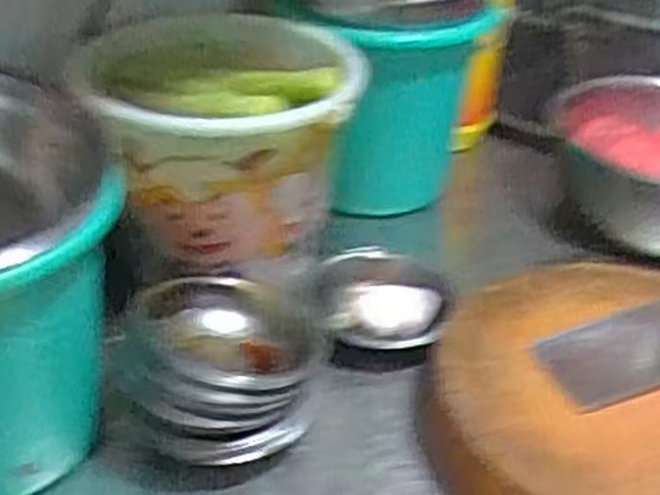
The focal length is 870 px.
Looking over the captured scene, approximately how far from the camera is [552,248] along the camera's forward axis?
1036 mm

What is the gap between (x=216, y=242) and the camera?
847 mm

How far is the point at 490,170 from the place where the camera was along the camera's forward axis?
1225 mm

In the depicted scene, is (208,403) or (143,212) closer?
(208,403)

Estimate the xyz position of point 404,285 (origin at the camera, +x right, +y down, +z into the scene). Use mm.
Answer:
(80, 41, 942)

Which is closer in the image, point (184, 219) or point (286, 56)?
point (184, 219)

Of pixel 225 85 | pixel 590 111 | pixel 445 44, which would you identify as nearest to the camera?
pixel 225 85

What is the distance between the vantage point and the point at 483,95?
3.928ft

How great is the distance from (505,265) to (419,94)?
0.742 ft

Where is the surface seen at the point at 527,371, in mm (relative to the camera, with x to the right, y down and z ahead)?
(177, 111, 776)

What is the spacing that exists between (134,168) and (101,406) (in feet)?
0.728

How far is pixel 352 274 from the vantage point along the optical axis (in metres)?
0.956

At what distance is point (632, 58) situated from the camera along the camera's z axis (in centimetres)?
162.1

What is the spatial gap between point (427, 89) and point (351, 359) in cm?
36.4

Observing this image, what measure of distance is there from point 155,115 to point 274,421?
0.916 feet

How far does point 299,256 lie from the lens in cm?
90.9

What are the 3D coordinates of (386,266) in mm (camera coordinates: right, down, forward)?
(63, 22, 969)

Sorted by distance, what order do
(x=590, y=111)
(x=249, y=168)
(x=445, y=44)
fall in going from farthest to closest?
(x=590, y=111), (x=445, y=44), (x=249, y=168)

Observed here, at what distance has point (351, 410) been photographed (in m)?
0.829

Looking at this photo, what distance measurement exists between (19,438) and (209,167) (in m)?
0.283

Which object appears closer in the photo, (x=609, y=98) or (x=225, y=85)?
(x=225, y=85)

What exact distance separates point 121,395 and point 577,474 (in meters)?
0.365

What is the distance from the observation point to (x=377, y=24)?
940 millimetres
